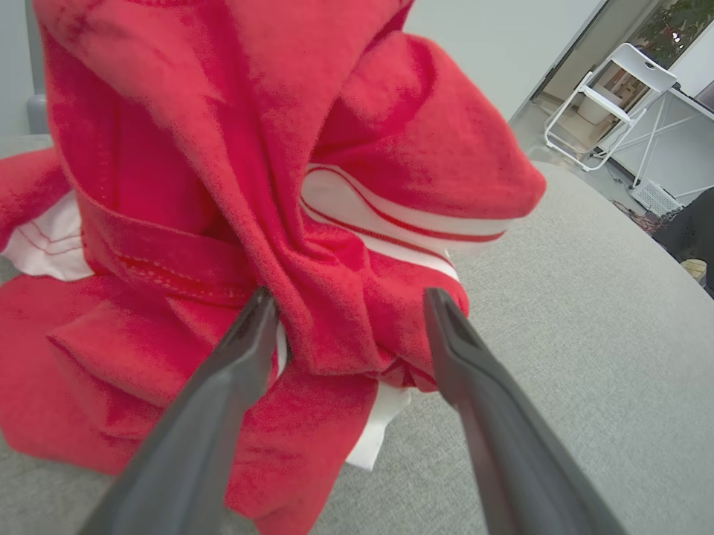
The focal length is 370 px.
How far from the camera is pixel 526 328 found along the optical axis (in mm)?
289

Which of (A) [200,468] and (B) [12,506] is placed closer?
(A) [200,468]

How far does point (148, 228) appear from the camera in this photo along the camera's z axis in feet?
0.321

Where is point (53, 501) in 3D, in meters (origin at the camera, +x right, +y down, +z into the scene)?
(-0.102, 0.080, 0.113)

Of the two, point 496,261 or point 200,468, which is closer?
point 200,468

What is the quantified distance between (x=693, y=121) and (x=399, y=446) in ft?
12.563

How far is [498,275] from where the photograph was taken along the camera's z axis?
0.320 meters

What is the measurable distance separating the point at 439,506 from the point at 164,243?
164mm

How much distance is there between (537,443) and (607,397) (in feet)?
0.909

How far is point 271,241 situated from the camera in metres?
0.097

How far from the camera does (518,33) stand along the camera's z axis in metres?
0.750

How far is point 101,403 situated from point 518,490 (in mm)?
110

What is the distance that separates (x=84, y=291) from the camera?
0.427ft

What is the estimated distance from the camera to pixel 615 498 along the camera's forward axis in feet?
0.723

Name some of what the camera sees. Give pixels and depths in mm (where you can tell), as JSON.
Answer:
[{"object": "grey seat", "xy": [592, 297], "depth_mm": 374}, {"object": "white folding chair", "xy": [602, 104]}, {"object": "red clothing", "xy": [280, 148]}]

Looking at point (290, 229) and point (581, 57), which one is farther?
point (581, 57)

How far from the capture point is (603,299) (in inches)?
15.17

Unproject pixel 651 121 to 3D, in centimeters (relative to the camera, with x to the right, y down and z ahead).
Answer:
(239.3, -119.0, 298.1)
